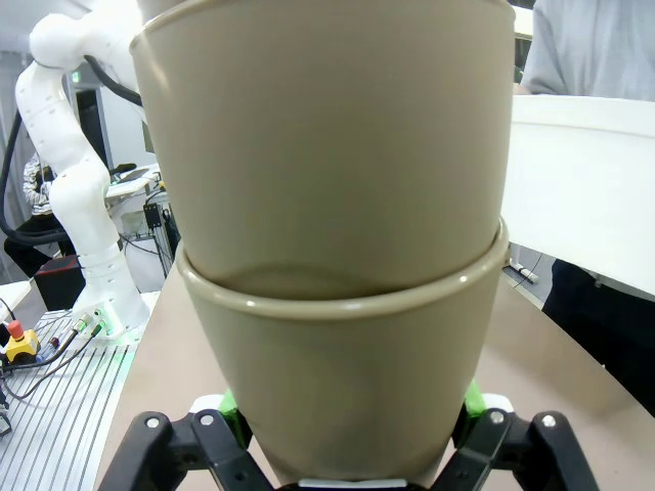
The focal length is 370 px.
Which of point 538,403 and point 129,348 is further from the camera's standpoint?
point 129,348

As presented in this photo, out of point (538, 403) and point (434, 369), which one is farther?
point (538, 403)

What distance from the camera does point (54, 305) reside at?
1.93 m

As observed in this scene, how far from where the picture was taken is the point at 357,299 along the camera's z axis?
2.59 inches

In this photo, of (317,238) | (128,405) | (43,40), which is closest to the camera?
(317,238)

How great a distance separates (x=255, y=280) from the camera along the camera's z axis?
2.66 inches

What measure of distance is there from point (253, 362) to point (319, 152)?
46mm

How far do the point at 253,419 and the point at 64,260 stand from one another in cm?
259.3

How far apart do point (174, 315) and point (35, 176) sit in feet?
10.10

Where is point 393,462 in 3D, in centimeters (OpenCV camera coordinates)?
(1.8, 5.7, 9.0)

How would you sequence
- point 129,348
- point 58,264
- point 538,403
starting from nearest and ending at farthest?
point 538,403
point 129,348
point 58,264

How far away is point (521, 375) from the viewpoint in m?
0.38

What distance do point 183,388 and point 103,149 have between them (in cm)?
501.0

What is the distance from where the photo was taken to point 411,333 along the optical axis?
68mm

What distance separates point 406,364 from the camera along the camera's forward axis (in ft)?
0.24

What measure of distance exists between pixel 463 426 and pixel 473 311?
2.00 inches

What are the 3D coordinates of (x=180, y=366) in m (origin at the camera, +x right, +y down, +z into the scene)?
(-0.198, 0.151, 0.463)

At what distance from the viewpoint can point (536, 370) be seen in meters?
0.38

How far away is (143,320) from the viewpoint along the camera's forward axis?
804 mm

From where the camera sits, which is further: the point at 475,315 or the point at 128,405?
the point at 128,405

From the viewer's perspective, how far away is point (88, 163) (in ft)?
2.12

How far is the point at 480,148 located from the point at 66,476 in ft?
2.21

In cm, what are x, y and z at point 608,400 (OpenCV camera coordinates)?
(31.7, 16.4, 31.0)
